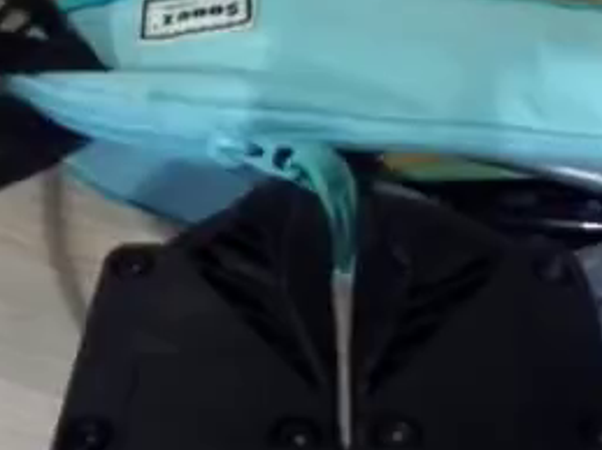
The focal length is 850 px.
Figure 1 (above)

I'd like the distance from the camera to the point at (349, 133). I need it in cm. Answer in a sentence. The distance between the lens and the point at (349, 133) is 21.2 cm.
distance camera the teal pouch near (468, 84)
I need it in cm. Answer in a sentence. From the lens, the teal pouch near (468, 84) is about 21.1 cm away.
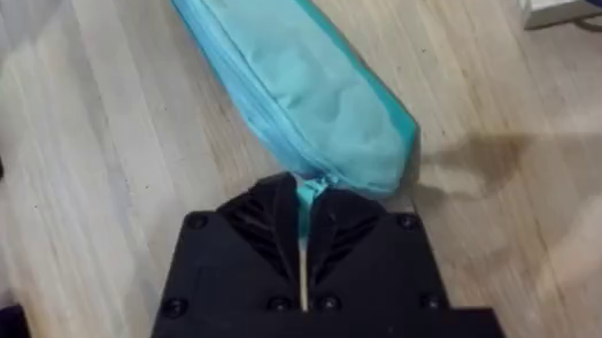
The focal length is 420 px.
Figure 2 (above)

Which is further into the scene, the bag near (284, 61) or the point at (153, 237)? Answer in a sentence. As for the bag near (284, 61) and the point at (153, 237), the farther away is the point at (153, 237).
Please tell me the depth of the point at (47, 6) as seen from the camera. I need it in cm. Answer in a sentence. The estimated depth of the point at (47, 6) from the camera is 39.2 cm.
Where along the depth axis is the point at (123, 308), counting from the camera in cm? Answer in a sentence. The distance from the camera to the point at (123, 308) is 38.1 cm.
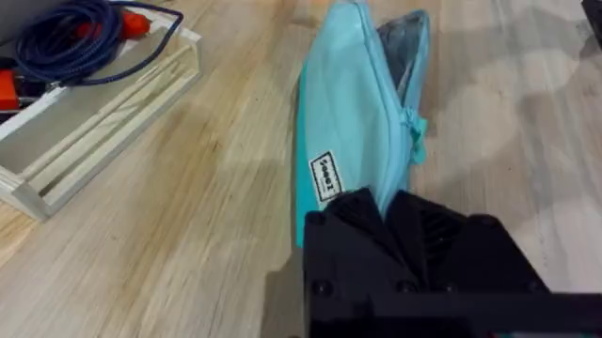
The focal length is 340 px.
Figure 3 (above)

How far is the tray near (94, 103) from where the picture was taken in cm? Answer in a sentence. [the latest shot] The depth of the tray near (94, 103) is 26.2 cm.
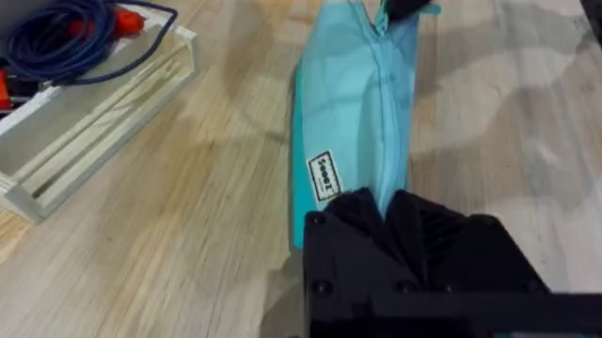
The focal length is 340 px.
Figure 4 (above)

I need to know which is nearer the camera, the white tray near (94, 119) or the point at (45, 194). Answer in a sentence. Of the white tray near (94, 119) and the point at (45, 194), the one in front from the camera's view is the point at (45, 194).
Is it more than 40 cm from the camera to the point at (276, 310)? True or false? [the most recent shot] false
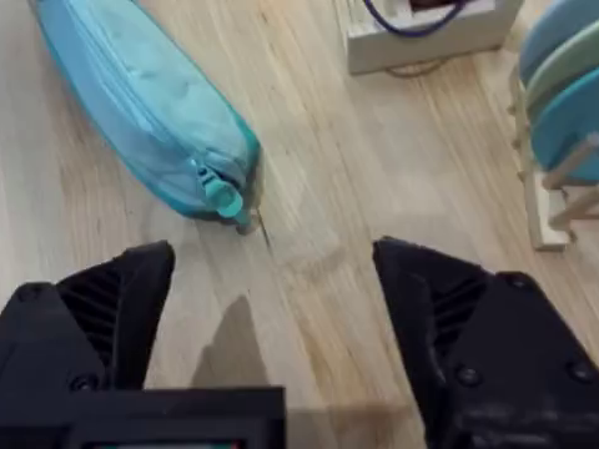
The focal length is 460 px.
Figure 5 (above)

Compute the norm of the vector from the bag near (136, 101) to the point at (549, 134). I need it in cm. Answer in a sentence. The bag near (136, 101) and the point at (549, 134) are 22.7 cm apart.
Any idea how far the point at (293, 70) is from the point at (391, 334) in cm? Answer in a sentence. A string stretched from the point at (293, 70) to the point at (391, 334) would measure 20.5 cm.
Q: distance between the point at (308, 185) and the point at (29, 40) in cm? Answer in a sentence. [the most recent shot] The point at (308, 185) and the point at (29, 40) are 28.3 cm apart.
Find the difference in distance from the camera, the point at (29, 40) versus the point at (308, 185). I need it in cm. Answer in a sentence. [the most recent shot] The camera's distance to the point at (29, 40) is greater than its distance to the point at (308, 185) by 6.2 cm.
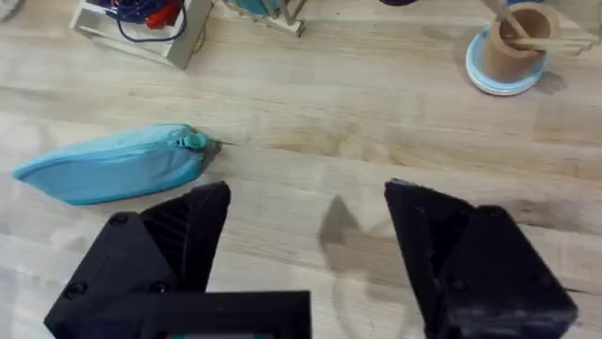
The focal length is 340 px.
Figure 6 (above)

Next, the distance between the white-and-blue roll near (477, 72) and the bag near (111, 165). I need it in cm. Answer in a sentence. The white-and-blue roll near (477, 72) and the bag near (111, 165) are 42.7 cm apart.
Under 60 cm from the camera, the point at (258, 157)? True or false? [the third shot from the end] true
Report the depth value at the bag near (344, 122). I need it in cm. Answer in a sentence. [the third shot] The distance from the camera to the bag near (344, 122) is 23.0 cm.
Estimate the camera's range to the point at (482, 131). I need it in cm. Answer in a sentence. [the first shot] The camera is separated from the point at (482, 131) by 21.2 cm.
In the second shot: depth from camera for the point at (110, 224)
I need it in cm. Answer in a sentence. Judging by eye, the point at (110, 224) is 38.0 cm from the camera.
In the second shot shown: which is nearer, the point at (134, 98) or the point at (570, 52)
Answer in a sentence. For the point at (134, 98) versus the point at (570, 52), closer to the camera is the point at (570, 52).
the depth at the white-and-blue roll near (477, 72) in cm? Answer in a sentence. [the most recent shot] The image puts the white-and-blue roll near (477, 72) at a depth of 38.1 cm.
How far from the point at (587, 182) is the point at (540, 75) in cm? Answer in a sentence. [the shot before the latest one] Between the point at (540, 75) and the point at (587, 182), the distance is 8.0 cm.
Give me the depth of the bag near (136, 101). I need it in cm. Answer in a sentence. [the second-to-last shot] Along the camera's viewing axis, the bag near (136, 101) is 25.1 cm out.
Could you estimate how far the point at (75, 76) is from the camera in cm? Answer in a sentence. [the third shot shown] The point at (75, 76) is at a depth of 24.0 cm.
